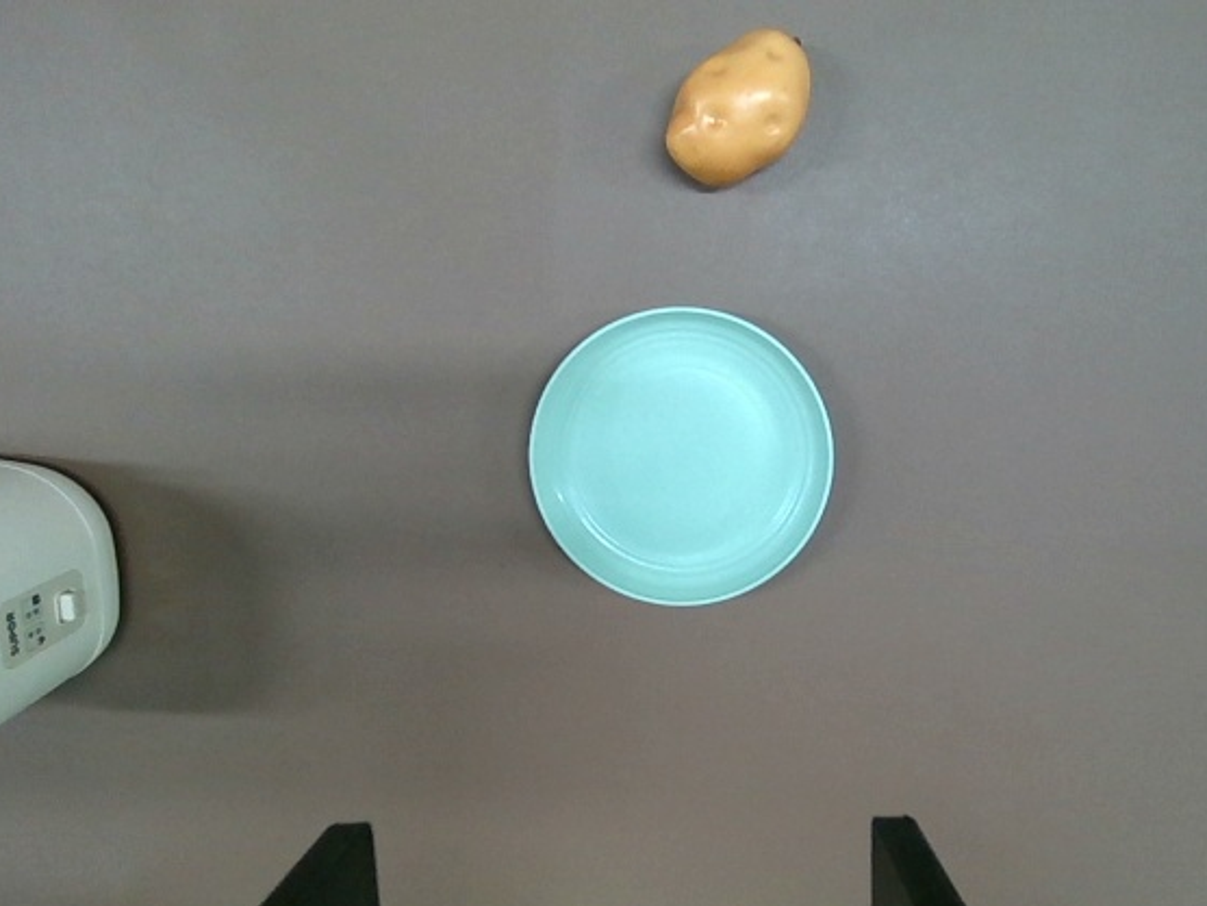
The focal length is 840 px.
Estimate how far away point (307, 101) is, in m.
0.518
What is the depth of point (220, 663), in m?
0.622
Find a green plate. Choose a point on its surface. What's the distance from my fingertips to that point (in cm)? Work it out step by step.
Where the fingertips would meet: pixel (632, 810), depth ≈ 15.5 cm
Green plate: pixel (682, 444), depth ≈ 55.8 cm
Ahead = object depth - fingertip depth = 55.8 - 15.5 = 40.3 cm
Right of the fingertips ≈ 0.8 cm
Down from the fingertips ≈ -10.6 cm
Total distance = sqrt(ahead^2 + right^2 + down^2) = sqrt(40.3^2 + 0.8^2 + (-10.6)^2) = 41.7 cm
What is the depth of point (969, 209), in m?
0.524
